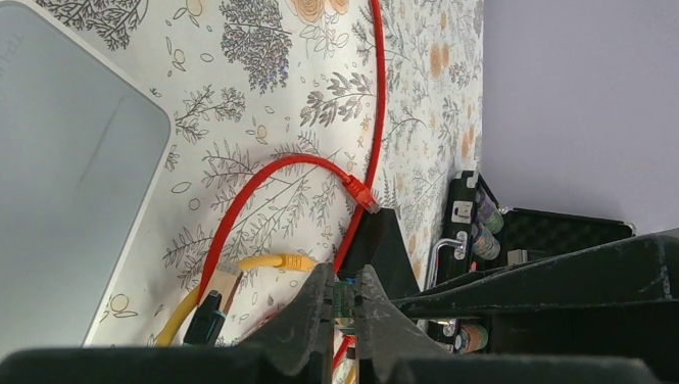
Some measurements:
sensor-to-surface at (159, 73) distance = 0.192 metres.
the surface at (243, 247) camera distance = 0.244 metres.
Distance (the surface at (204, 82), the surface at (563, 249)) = 0.685 metres.
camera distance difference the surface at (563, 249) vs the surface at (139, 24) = 0.536 metres.
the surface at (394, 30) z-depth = 0.402 metres.
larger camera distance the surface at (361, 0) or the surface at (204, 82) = The surface at (361, 0).
